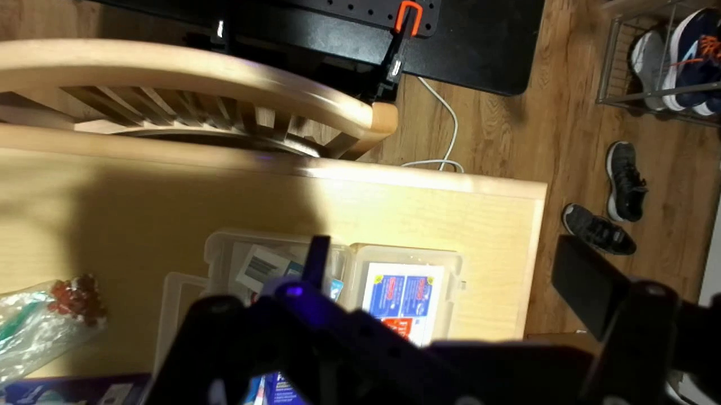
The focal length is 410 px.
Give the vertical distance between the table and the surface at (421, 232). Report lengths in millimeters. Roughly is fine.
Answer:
0
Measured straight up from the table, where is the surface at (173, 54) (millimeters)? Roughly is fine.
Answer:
107
